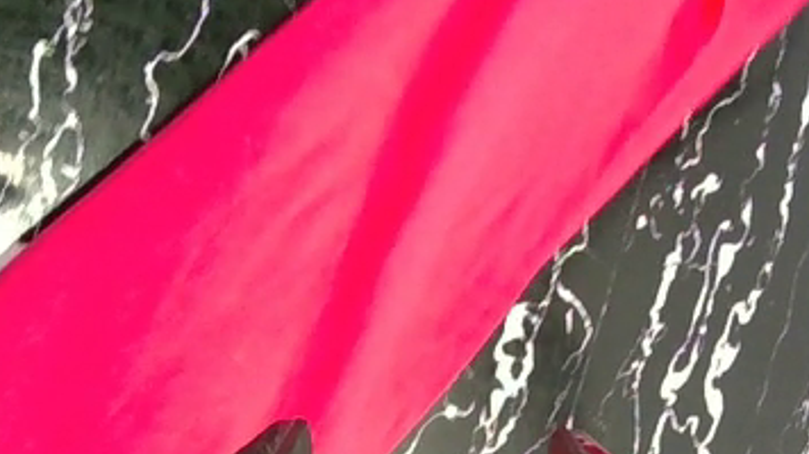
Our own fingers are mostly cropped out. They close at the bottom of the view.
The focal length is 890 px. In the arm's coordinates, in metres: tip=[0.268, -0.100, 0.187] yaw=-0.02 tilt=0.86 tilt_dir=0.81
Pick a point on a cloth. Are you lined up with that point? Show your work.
Cloth: pixel (314, 246)
Where the gripper would land if lowered vertically: (98, 267)
Error right in the image ≈ 0.077 m
Error up in the image ≈ 0.000 m
Image right, in the arm's axes = (cos(yaw), sin(yaw)) = (cos(-0.02), sin(-0.02)) = (1.000, -0.020)
Image up, in the arm's axes = (-sin(yaw), cos(yaw)) = (0.020, 1.000)
Move = error right × image right + error up × image up = 0.077 × (1.000, -0.020) + 0.000 × (0.020, 1.000) = (0.077, -0.002) m
Target = tip + move = (0.268, -0.100) + (0.077, -0.002) = (0.345, -0.102) m
Distance to move = √(0.077² + (-0.002)²) = 0.077 m
Lined up (within 0.02 m)? 0.077 ≥ 0.02, so no
